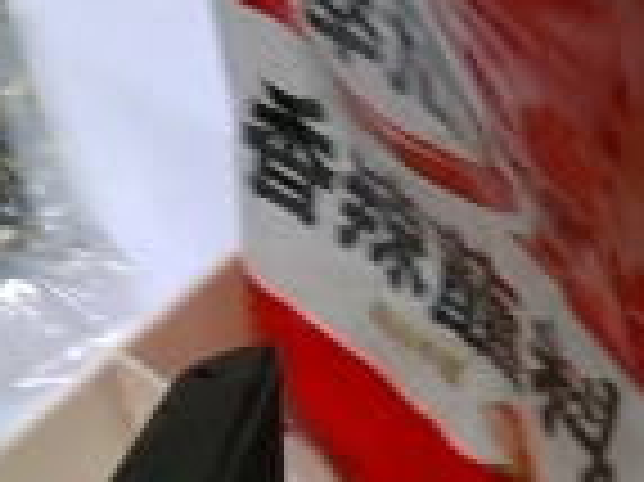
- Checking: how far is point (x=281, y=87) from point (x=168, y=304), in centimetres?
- 6.4cm
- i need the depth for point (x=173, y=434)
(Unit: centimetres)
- 8.5cm
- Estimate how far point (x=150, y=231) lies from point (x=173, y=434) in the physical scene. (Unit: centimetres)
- 24.4cm
